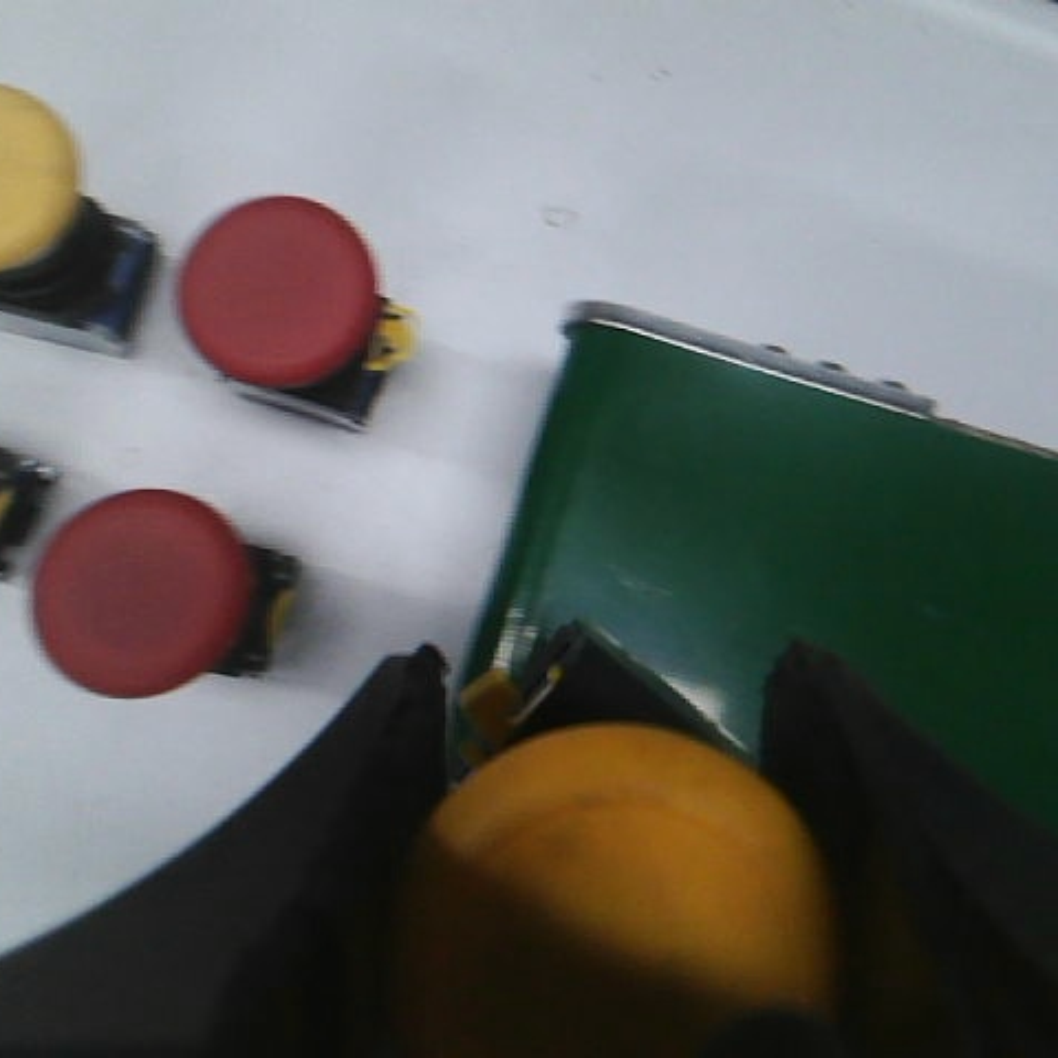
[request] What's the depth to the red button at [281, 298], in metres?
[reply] 0.209 meters
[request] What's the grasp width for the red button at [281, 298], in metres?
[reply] 0.037 meters
